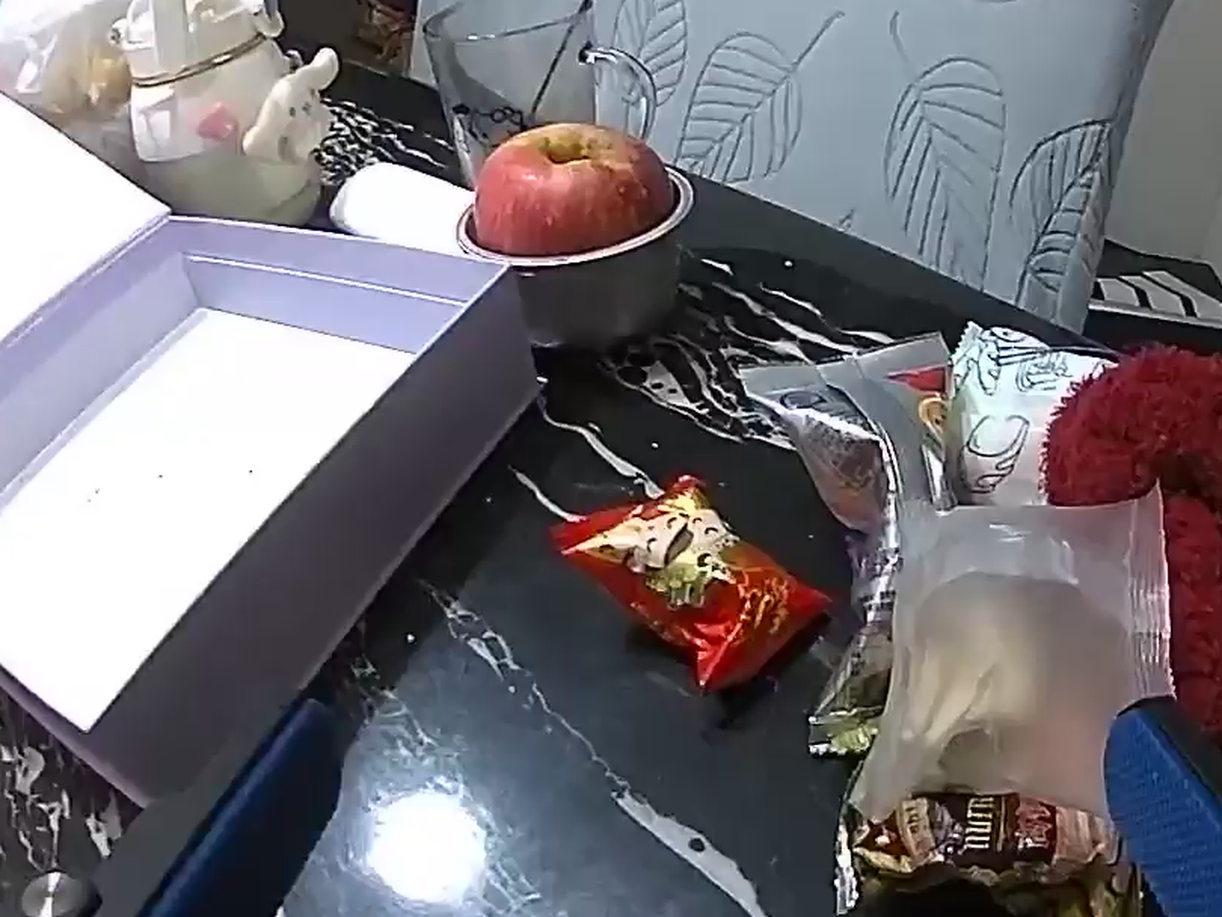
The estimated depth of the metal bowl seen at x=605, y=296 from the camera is 36cm.
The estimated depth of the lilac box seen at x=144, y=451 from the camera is 35cm.
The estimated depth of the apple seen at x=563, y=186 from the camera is 34cm.
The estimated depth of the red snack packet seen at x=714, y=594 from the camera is 25cm.
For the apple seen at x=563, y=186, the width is 8cm.
